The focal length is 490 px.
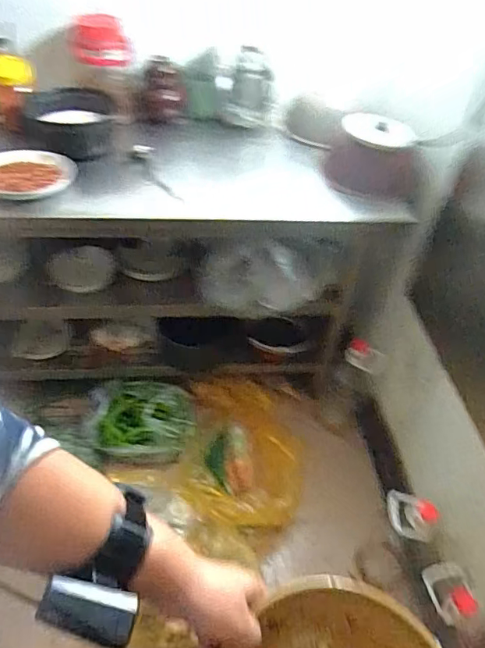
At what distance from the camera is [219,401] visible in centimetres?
170.6

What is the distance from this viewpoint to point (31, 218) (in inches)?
41.97

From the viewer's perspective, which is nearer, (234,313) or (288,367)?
(234,313)

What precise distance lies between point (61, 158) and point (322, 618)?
1.110 m

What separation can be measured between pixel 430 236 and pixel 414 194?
0.563ft

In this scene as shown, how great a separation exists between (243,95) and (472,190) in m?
0.688

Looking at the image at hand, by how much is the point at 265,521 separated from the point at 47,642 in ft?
1.981

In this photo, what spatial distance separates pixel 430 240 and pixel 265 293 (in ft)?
1.647

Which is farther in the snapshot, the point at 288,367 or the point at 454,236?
the point at 288,367

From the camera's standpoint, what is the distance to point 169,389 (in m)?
1.601

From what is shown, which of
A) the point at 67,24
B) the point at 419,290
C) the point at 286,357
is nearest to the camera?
the point at 67,24

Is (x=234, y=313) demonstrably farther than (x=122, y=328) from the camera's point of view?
No

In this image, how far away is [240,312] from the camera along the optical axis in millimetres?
1398

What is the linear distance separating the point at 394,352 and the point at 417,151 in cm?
58.4

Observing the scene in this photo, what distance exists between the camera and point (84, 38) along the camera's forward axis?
120.8 cm

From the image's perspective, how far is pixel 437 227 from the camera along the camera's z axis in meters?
1.347

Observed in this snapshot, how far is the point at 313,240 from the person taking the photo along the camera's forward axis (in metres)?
1.212

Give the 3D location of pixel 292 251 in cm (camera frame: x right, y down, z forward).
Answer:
(12.7, -18.5, 125.6)

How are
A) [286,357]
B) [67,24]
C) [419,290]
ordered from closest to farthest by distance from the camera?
1. [67,24]
2. [419,290]
3. [286,357]

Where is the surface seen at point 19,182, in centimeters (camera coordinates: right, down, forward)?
(-49.2, -31.3, 107.9)

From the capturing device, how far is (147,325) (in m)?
1.589

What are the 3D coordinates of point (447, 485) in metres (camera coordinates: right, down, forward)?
(0.587, 0.462, 1.401)

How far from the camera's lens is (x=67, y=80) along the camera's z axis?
139.5cm
